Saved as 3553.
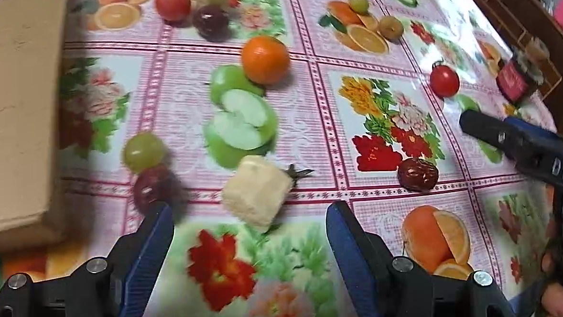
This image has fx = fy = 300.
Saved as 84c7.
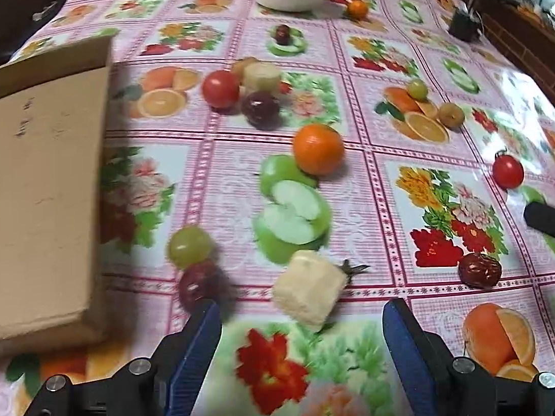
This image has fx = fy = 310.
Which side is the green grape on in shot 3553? left
